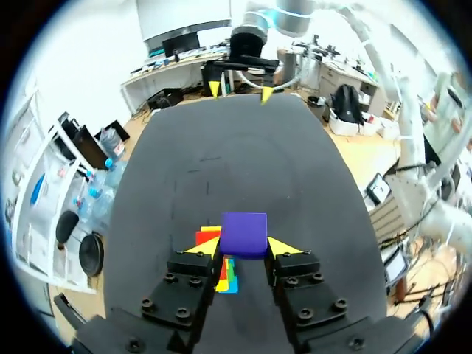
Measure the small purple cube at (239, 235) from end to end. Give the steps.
Physical span ≈ 3.0 cm
Edge pixels: (220, 235), (266, 235)
Span in pixels = 266 - 220 = 46 px
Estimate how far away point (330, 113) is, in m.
1.57
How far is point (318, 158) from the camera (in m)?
0.40
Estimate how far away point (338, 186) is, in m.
0.34
